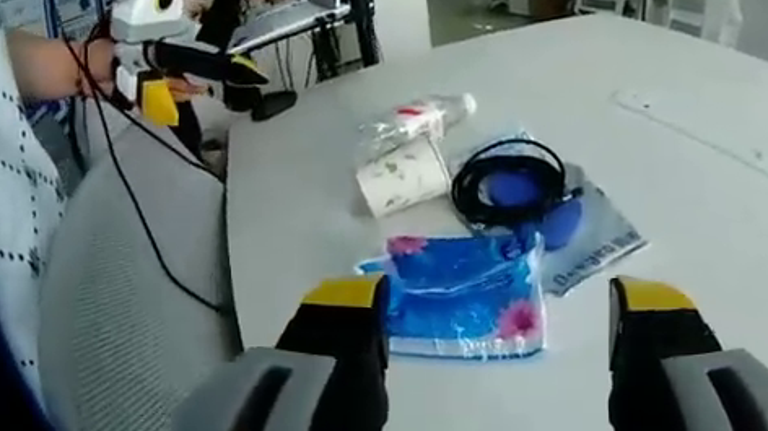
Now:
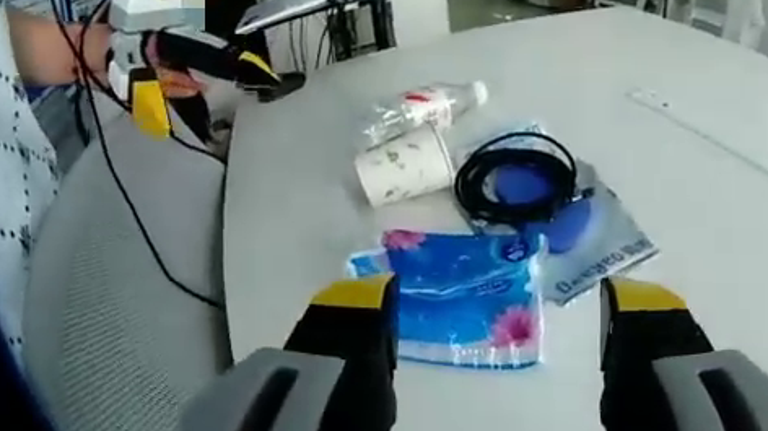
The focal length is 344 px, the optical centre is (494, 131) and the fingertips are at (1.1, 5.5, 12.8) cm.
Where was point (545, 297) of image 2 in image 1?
[544, 289]
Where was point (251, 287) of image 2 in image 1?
[260, 296]
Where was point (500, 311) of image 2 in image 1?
[503, 305]
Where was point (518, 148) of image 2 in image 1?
[509, 155]
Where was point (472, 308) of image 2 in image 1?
[477, 303]
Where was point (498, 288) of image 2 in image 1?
[500, 283]
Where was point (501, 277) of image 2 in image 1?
[503, 272]
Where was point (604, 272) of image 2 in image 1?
[597, 264]
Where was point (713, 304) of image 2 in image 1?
[709, 291]
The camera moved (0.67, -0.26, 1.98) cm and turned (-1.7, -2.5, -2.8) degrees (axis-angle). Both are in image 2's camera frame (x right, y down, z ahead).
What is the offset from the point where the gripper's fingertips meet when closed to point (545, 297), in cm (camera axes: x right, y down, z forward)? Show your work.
Same point in image 1: (544, 289)
Lens distortion: significant, but it mostly cancels in the depth
With the camera's turn undone = (544, 289) rotated by (1.7, 2.5, 2.8) degrees = (551, 280)
Disparity in y = 280 − 297 = -17 px
Pixels from centre = 280 − 131 = 149 px
Depth = (focal length × move down − pixels from centre × move ahead) ÷ disparity = (344 × (-0.26) − 149 × 1.98) ÷ (-17) = (-89.44 − 295.02) ÷ (-17) = -384.46 ÷ (-17) = 22.6 cm
Right of the camera ≈ 3.7 cm
Down from the camera ≈ 12.0 cm
From the fingertips = (right, down, depth) − fingertips = (3.7, 12.0, 22.6) − (1.1, 5.5, 12.8) = (2.6, 6.5, 9.8) cm
Between the fingers? no
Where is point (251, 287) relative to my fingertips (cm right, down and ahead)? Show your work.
Same point in image 1: (260, 296)
Lens distortion: too large to triangulate
Depth by eye ≈ 22.4 cm
Right of the camera ≈ -21.5 cm
Down from the camera ≈ 13.7 cm
From the fingertips = (right, down, depth) − fingertips = (-21.5, 13.7, 22.4) − (1.1, 5.5, 12.8) = (-22.6, 8.2, 9.6) cm
Between the fingers? no
